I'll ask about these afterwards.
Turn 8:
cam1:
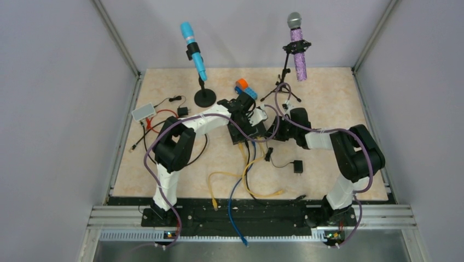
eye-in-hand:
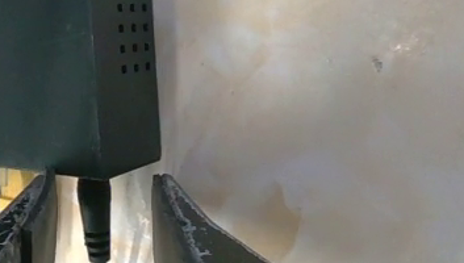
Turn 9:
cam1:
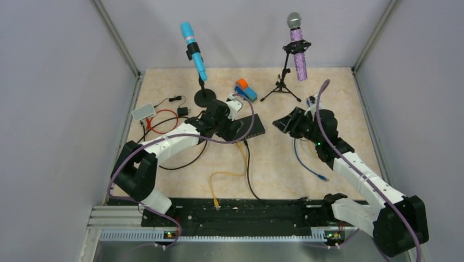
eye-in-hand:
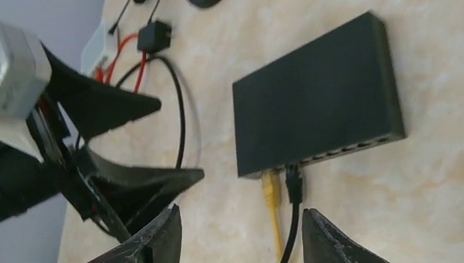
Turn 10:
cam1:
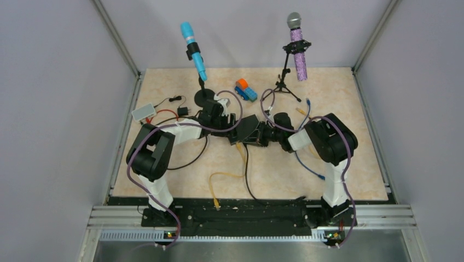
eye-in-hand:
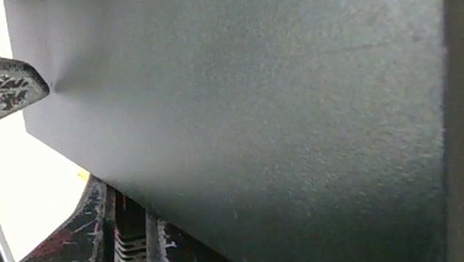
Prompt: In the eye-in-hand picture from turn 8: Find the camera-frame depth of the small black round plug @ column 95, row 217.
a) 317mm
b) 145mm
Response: b

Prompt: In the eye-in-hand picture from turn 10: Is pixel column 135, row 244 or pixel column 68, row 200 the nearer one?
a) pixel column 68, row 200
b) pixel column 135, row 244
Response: b

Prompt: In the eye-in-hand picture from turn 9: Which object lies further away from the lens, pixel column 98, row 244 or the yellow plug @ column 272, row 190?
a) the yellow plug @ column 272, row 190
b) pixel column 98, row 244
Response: b

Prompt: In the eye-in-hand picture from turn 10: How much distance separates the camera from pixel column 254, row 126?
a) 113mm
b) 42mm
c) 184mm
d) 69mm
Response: d

